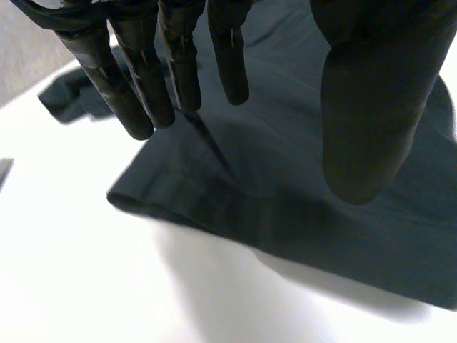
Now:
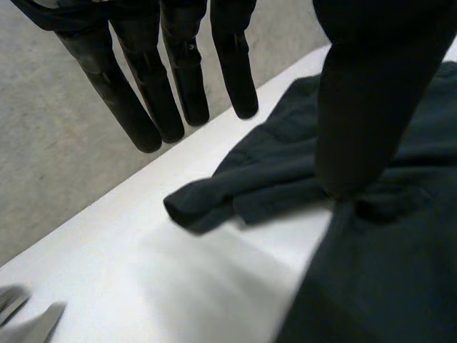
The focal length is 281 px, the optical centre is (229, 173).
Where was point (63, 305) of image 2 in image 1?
[10, 161]
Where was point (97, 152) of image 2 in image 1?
[28, 35]
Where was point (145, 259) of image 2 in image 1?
[79, 125]
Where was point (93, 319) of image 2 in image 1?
[37, 164]
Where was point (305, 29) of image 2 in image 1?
out of view
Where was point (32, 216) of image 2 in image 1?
out of view
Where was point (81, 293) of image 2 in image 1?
[26, 151]
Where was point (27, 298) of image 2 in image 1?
out of view
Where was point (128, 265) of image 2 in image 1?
[65, 130]
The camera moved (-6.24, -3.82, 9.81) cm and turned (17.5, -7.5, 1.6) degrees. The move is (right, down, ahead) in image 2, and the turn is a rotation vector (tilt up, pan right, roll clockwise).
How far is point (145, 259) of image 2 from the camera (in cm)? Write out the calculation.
Same point in image 1: (79, 125)
Lens distortion: small
Without the rotation = (79, 125) rotated by (-17.5, 7.5, -1.6) degrees = (124, 215)
Parallax in y = 215 - 259 = -44 px
Pixels from centre = 215 - 173 = 42 px
Depth = (focal length * move down - pixels from centre * move ahead) / parallax = (281 * (-3.82) - 42 * 9.81) / (-44) = (-1073.42 - 412.02) / (-44) = -1485.44 / (-44) = 33.8 cm
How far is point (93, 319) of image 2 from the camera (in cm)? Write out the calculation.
Same point in image 1: (37, 164)
Lens distortion: small
Without the rotation = (37, 164) rotated by (-17.5, 7.5, -1.6) degrees = (82, 254)
Parallax in y = 254 - 319 = -65 px
Pixels from centre = 254 - 173 = 81 px
Depth = (focal length * move down - pixels from centre * move ahead) / parallax = (281 * (-3.82) - 81 * 9.81) / (-65) = (-1073.42 - 794.61) / (-65) = -1868.03 / (-65) = 28.7 cm
